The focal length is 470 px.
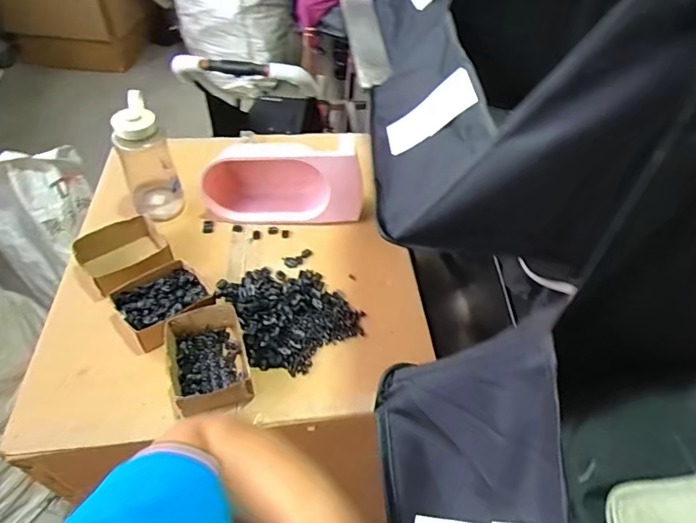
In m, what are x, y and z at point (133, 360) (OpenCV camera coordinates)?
(-0.322, 0.149, 0.731)

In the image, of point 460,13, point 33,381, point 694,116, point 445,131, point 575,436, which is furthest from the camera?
point 33,381

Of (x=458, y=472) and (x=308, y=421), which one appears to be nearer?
(x=458, y=472)

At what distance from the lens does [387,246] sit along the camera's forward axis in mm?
888

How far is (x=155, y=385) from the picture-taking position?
718 mm

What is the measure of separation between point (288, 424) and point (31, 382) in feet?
1.245

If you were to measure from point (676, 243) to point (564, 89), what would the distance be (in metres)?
0.162

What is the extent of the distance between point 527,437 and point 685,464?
0.650 feet

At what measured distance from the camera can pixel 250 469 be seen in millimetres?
334

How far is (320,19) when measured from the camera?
7.084 feet

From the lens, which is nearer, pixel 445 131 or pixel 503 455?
pixel 503 455

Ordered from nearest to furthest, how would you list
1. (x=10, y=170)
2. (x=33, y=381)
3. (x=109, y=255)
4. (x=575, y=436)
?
(x=575, y=436) → (x=33, y=381) → (x=109, y=255) → (x=10, y=170)

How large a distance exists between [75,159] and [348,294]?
46.28 inches

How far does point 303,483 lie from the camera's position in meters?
0.317

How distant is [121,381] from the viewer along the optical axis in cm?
71.6

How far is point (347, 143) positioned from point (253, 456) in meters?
0.637

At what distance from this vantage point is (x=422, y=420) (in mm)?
375

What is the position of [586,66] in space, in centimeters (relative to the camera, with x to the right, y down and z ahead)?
(19.6, -16.0, 37.7)

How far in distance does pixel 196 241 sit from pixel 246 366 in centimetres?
30.3

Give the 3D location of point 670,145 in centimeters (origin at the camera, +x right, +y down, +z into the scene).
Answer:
(17.8, -6.4, 25.2)

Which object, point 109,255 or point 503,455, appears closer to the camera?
point 503,455

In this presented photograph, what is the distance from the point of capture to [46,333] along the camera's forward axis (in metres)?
0.762

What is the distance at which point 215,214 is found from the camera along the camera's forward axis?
927 mm
